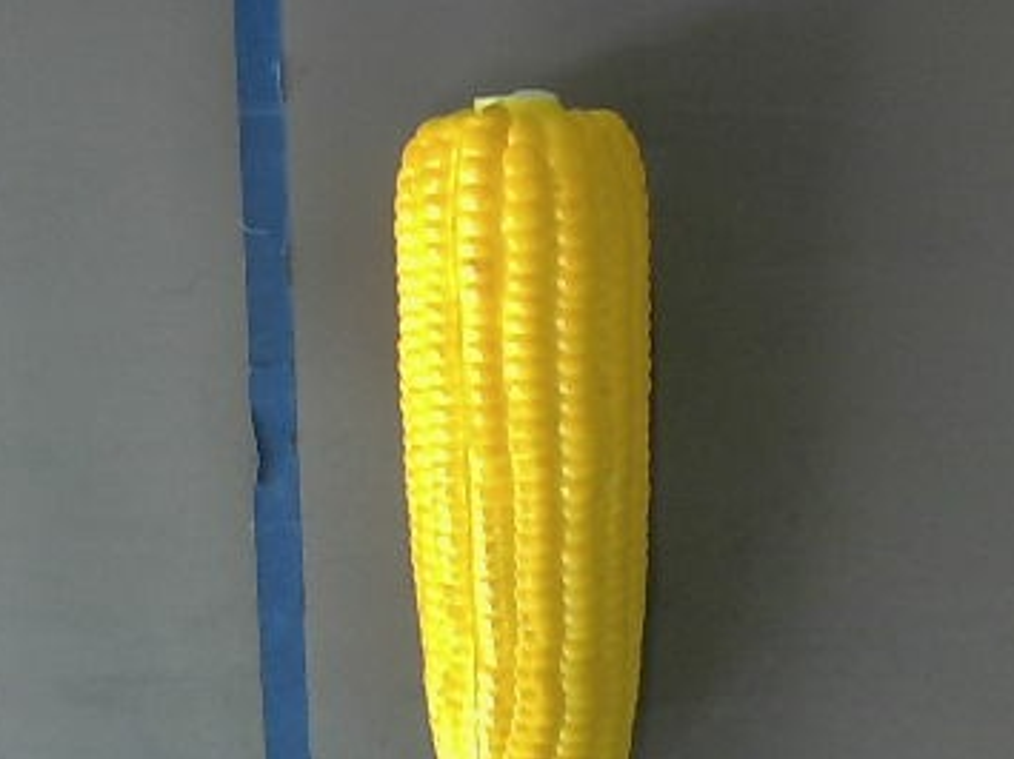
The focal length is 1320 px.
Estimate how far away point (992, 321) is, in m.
0.294
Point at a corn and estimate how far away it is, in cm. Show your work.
Location: (526, 529)
Opposite edges: (410, 533), (650, 528)
Size in pixels = √((650 - 410)² + (533 - 528)²) = 240 px
Real size ≈ 4.8 cm
Distance from the camera = focal length × real size / size in pixels = 1320 × 4.8 / 240 = 26.4 cm
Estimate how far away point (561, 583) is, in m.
0.256
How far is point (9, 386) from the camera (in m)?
0.288
